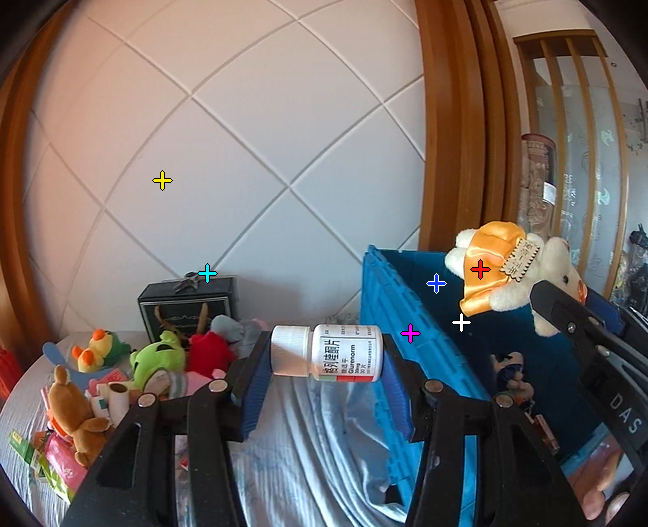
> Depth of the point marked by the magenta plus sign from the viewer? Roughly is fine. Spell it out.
Two hundred eighty-two millimetres.
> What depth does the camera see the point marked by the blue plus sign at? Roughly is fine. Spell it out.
Five hundred sixty-two millimetres.
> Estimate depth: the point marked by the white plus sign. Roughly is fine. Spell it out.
Five hundred ninety-five millimetres.
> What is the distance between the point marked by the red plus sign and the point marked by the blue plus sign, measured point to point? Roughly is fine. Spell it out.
Four hundred eighty millimetres.
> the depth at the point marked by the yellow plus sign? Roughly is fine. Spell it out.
Five hundred thirty-seven millimetres.
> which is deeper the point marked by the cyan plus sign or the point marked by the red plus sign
The point marked by the cyan plus sign.
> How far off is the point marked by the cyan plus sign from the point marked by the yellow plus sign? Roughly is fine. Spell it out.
Two hundred ninety-four millimetres.
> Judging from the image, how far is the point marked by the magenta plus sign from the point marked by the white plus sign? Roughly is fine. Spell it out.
Four hundred twenty-two millimetres.
